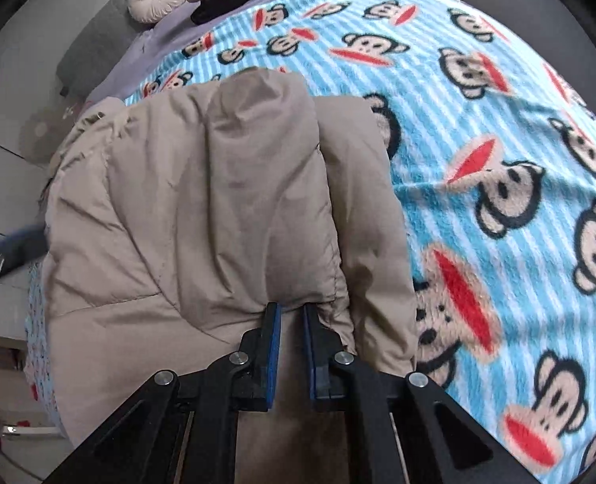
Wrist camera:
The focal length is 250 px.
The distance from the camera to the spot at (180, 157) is 5.0 in.
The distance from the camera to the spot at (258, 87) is 4.5 in.
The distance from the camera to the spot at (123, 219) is 4.8 in.
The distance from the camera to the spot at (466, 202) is 5.6 in.
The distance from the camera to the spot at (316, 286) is 4.3 in.
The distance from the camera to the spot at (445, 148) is 6.1 in.
